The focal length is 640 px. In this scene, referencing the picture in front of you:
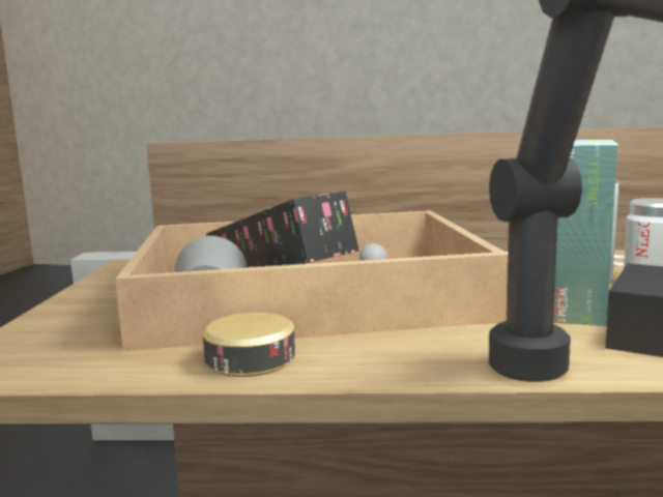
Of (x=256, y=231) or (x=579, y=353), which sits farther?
(x=256, y=231)

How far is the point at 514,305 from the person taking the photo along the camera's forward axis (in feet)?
1.798

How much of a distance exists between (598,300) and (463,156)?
23.76 inches

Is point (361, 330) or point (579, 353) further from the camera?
point (361, 330)

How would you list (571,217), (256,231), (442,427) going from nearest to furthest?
(571,217), (256,231), (442,427)

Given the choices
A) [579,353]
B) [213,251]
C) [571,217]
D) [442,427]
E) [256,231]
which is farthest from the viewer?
[442,427]

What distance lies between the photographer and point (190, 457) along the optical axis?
1394mm

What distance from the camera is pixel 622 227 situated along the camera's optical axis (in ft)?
4.046

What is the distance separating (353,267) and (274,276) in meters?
0.081

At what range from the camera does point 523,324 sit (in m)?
0.545

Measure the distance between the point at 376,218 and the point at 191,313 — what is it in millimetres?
381

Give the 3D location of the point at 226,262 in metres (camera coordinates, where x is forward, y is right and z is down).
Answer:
(0.699, -0.114, 0.015)

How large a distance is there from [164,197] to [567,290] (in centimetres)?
84.5

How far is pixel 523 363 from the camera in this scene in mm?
537

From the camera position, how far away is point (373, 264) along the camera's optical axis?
659 millimetres

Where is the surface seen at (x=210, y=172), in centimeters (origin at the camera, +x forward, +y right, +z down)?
(125.7, -23.5, -14.8)

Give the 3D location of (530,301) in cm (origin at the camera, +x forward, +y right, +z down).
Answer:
(53.8, 16.6, 4.5)

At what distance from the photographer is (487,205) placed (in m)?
1.239

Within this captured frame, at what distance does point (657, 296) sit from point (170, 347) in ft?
1.518

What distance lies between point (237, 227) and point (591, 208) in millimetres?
408

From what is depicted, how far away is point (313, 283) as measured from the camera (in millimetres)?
655

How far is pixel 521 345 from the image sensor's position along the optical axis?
21.12 inches
